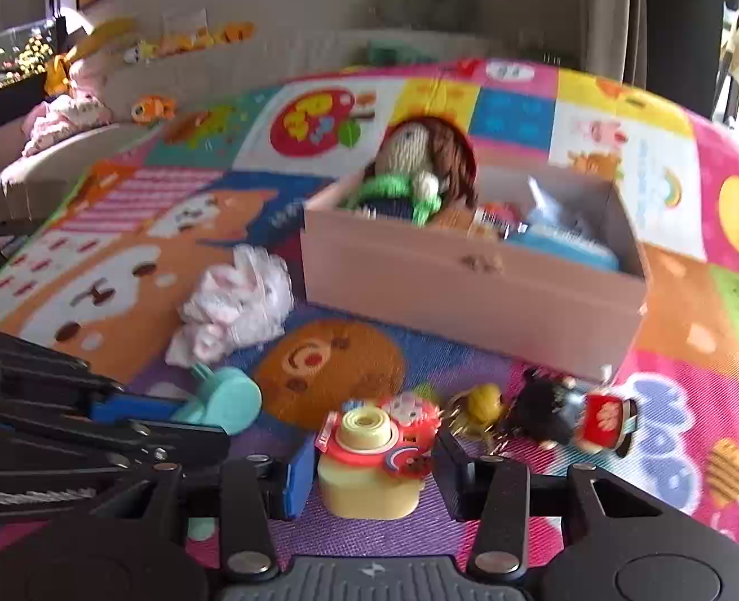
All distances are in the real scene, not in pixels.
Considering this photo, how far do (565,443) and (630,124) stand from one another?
46.1 centimetres

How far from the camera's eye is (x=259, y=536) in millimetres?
59

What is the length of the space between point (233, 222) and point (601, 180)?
343mm

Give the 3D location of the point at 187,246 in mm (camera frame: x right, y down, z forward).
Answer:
(-162, -51, 352)

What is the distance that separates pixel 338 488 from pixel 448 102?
501mm

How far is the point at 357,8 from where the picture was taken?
1.208m

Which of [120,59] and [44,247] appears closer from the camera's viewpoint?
[44,247]

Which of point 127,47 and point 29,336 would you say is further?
point 127,47

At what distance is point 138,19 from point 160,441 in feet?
7.636

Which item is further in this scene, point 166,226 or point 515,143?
point 515,143

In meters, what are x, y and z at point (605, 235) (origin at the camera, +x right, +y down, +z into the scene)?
(0.195, -0.058, 0.309)

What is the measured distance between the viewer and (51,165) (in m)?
1.192

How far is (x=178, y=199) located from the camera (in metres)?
0.476

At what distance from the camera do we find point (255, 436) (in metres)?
0.191

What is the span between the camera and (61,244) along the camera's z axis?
41.7 centimetres

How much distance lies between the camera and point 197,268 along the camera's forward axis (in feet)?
1.048

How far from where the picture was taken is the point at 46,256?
0.389 meters

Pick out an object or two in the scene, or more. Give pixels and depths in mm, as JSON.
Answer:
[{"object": "bright play mat", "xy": [734, 308], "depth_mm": 283}, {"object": "pink box", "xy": [469, 297], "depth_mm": 225}]
